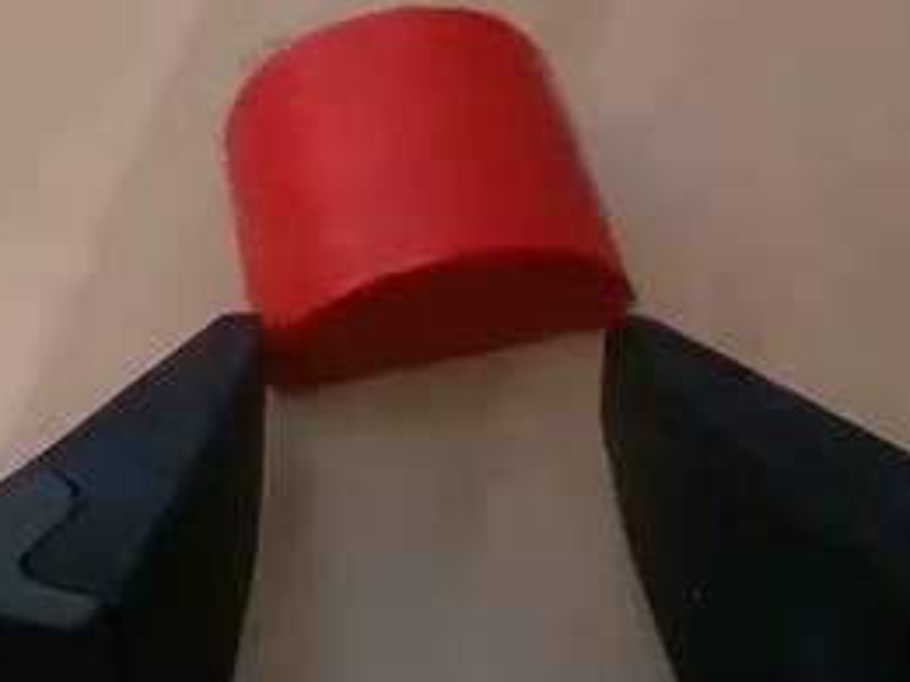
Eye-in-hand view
For the small red block, the width is 1.4 inches.
